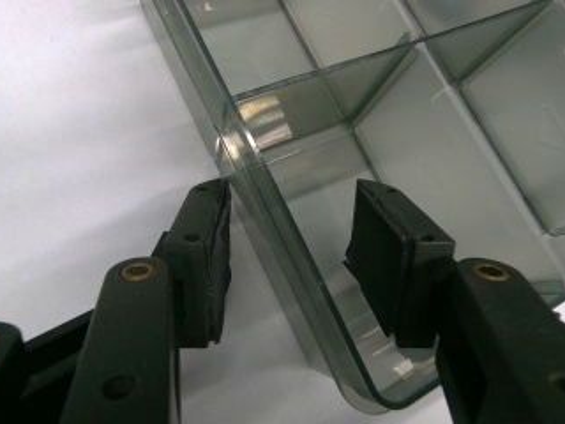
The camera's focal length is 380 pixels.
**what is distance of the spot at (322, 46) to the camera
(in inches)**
5.3 in

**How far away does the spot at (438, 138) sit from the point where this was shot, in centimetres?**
9.5 cm

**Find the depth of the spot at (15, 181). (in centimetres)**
10.0 cm

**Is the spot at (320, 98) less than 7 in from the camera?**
yes

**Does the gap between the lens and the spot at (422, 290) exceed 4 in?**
no

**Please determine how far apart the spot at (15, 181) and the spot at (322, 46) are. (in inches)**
4.1 in

